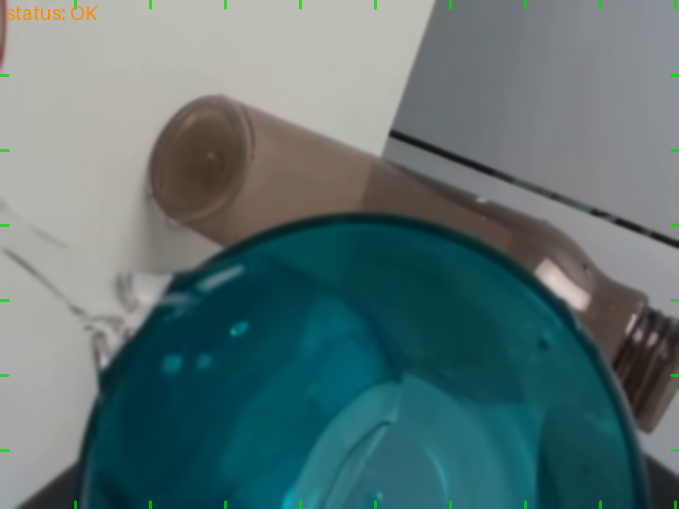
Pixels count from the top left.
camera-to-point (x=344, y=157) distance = 9.9 in.
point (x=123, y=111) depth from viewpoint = 10.0 in.
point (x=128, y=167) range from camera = 10.6 in.
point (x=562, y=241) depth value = 8.7 in.
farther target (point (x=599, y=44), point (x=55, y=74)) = Point (x=599, y=44).
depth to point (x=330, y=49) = 13.5 in.
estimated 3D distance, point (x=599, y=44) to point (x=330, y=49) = 10.0 in.
